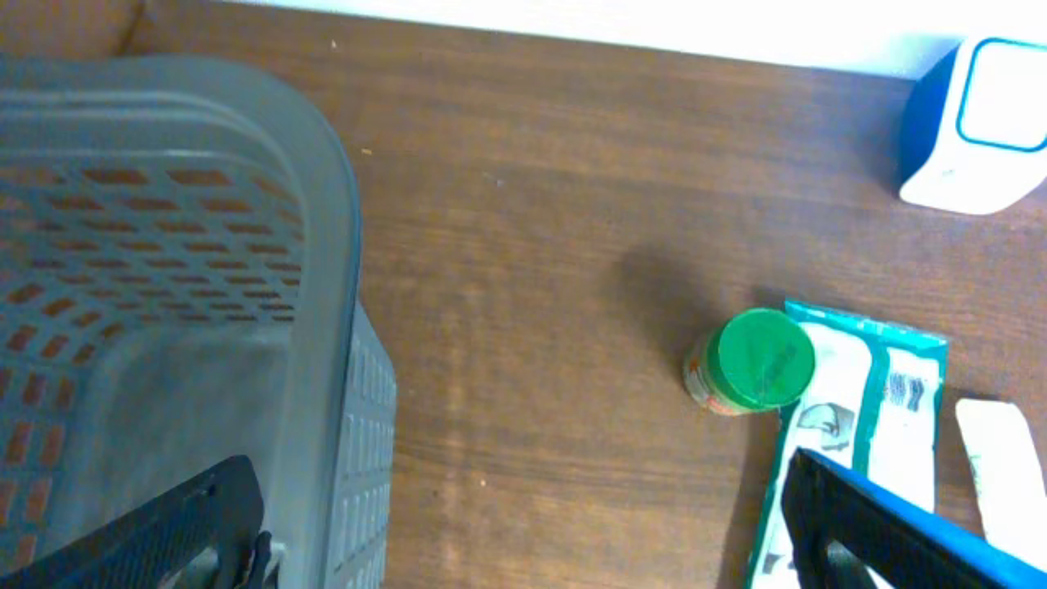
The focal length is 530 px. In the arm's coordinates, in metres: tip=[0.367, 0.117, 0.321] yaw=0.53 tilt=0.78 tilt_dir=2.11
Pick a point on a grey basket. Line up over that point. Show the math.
Grey basket: at (193, 354)
Spot straight below the gripper: (524, 474)
Offset right in the picture: about -0.261 m
Offset up in the picture: about 0.086 m
Picture right, in the arm's axes = (cos(yaw), sin(yaw)) = (cos(0.53), sin(0.53)) = (0.863, 0.506)
Picture up, in the arm's axes = (-sin(yaw), cos(yaw)) = (-0.506, 0.863)
Move = offset right * picture right + offset up * picture up = -0.261 * (0.863, 0.506) + 0.086 * (-0.506, 0.863) = (-0.269, -0.058) m
Target = tip + move = (0.367, 0.117) + (-0.269, -0.058) = (0.098, 0.059) m
Length of the move = sqrt((-0.269)^2 + (-0.058)^2) = 0.275 m
Lined up already (within 0.02 m)? 0.275 >= 0.02, so no
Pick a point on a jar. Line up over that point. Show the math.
Jar: at (750, 360)
Spot straight below the gripper: (524, 474)
Offset right in the picture: about 0.150 m
Offset up in the picture: about 0.073 m
Picture right, in the arm's axes = (cos(yaw), sin(yaw)) = (cos(0.53), sin(0.53)) = (0.863, 0.506)
Picture up, in the arm's axes = (-sin(yaw), cos(yaw)) = (-0.506, 0.863)
Move = offset right * picture right + offset up * picture up = 0.150 * (0.863, 0.506) + 0.073 * (-0.506, 0.863) = (0.093, 0.139) m
Target = tip + move = (0.367, 0.117) + (0.093, 0.139) = (0.460, 0.256) m
Length of the move = sqrt(0.093^2 + 0.139^2) = 0.167 m
Lined up already (within 0.02 m)? 0.167 >= 0.02, so no
